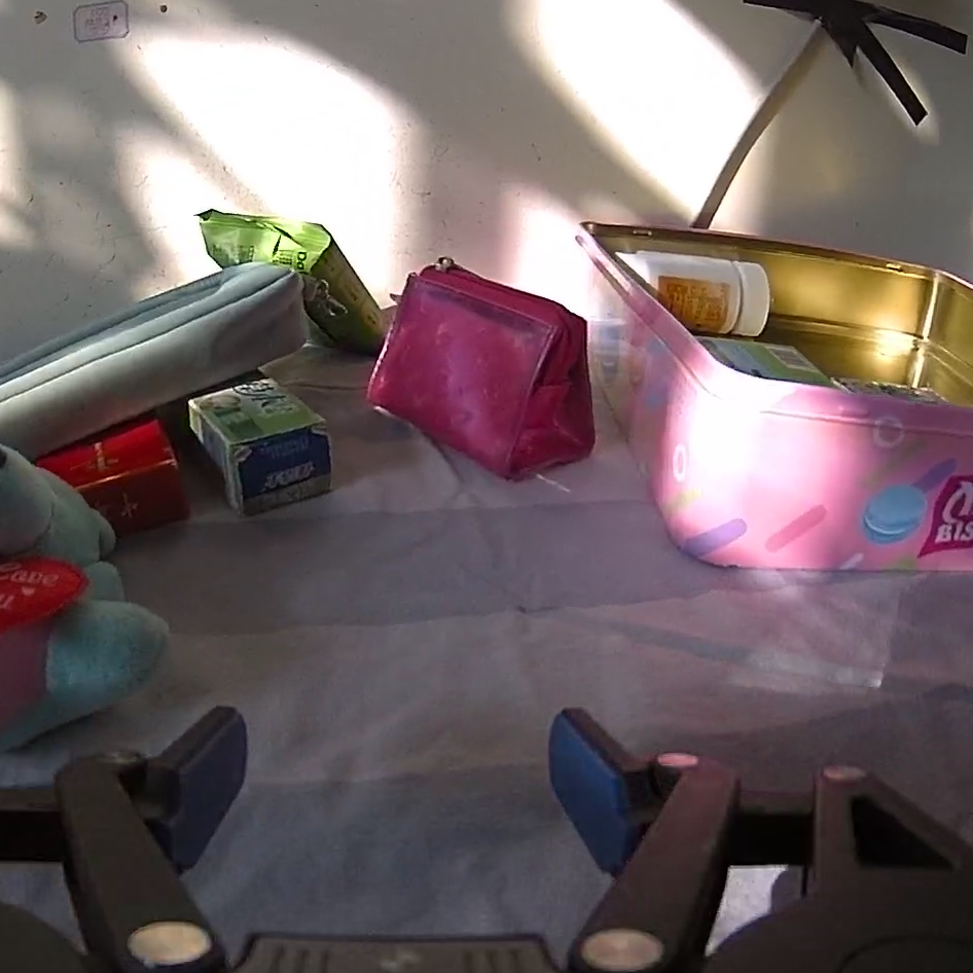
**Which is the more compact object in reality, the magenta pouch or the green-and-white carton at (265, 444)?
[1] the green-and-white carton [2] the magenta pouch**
[1]

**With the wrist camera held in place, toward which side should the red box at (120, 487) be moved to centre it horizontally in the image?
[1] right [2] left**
[1]

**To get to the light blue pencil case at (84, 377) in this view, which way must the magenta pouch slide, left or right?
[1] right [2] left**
[2]

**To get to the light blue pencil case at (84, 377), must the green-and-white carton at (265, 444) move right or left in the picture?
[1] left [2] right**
[1]

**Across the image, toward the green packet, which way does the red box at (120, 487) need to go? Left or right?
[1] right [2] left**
[1]

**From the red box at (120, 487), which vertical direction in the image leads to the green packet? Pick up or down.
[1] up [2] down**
[1]

